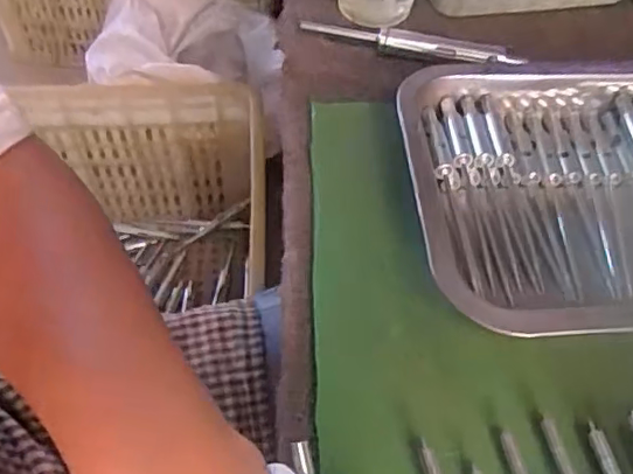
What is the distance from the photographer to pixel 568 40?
0.525 m

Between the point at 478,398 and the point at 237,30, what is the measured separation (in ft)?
2.986

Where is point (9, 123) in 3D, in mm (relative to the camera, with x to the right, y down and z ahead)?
(-144, -53, 311)

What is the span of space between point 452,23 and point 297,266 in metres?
0.259

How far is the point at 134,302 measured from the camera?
0.887 ft

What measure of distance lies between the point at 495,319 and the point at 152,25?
89.6 centimetres

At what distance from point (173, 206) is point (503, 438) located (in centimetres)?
82.3

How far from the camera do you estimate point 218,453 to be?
0.745ft

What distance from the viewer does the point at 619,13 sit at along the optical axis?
1.716 feet

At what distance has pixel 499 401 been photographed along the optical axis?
0.310 metres

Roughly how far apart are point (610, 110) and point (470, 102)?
0.094 metres

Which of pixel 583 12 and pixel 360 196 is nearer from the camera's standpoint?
pixel 360 196

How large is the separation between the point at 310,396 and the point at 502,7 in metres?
0.344

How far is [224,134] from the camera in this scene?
0.948 metres

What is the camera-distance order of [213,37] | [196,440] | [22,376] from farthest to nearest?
[213,37]
[22,376]
[196,440]

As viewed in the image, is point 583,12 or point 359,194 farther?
point 583,12

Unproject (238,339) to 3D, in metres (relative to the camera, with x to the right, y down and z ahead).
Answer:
(-0.057, 0.075, 0.485)

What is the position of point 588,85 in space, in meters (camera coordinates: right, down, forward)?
(0.178, -0.099, 0.434)

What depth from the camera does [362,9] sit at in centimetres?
51.6

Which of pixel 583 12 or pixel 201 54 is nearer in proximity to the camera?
pixel 583 12

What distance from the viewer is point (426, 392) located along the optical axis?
30.9cm

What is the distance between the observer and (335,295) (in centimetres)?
34.5

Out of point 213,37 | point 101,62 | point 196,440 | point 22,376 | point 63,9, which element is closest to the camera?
point 196,440
